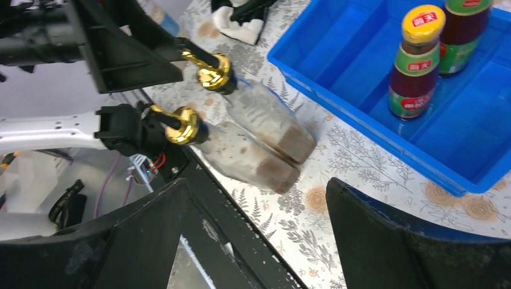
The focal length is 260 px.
<question>In the direction the fingers point, how far is the yellow cap seen at (x=423, y=23) ahead of the jaws? Round it.</question>
<answer>approx. 15 cm</answer>
<question>How much more forward travel do the fingers need to be level with the tray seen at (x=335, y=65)? Round it.</question>
<answer>approx. 29 cm</answer>
<question>how far from the bottle seen at (x=414, y=73) are the gripper tips right now
Round it.</question>
<answer>approx. 23 cm</answer>
<question>Left/right offset of the tray with respect to the end effector? Round it.</question>
<answer>13 cm right</answer>
<question>Horizontally speaking, is the yellow cap seen at (x=423, y=23) right of the tool tip? (yes/no)</question>
<answer>yes</answer>
